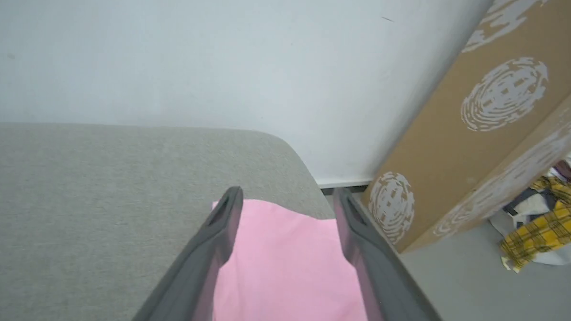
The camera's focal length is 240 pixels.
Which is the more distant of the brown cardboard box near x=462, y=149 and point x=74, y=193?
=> Ranking the brown cardboard box near x=462, y=149 and point x=74, y=193 by depth, the farther comes out as the brown cardboard box near x=462, y=149.
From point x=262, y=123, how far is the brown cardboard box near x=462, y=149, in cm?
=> The vector from point x=262, y=123 to the brown cardboard box near x=462, y=149 has a length of 48.2 centimetres.
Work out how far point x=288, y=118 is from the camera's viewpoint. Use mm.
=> Point x=288, y=118 has a depth from the camera of 594 millimetres.
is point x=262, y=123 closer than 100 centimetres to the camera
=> yes
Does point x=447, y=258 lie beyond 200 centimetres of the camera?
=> no
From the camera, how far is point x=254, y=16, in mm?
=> Measured from the camera, point x=254, y=16 is 419 millimetres away.
